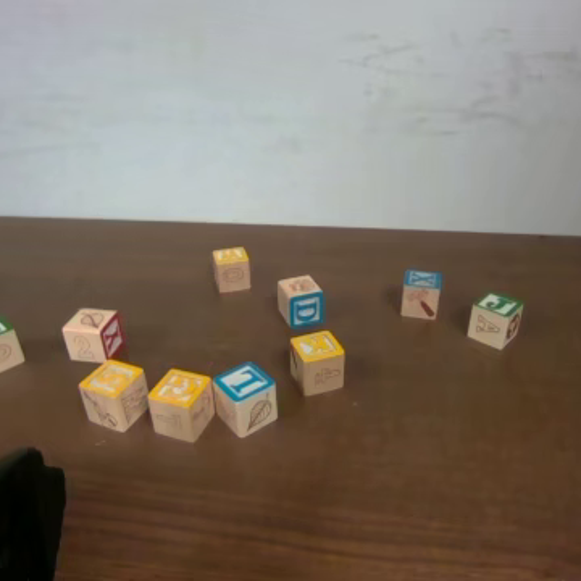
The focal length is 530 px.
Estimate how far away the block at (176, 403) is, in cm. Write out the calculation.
Physical span ≈ 4.2 cm
Endpoints: (149, 397), (213, 413)
Span in the image = √((213 - 149)² + (413 - 397)²) = 66 px
Depth = focal length × physical span / span in the image = 530 × 4.2 / 66 = 33.7 cm
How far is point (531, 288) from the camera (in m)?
0.506
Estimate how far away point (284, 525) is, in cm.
28.0
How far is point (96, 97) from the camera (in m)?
0.589
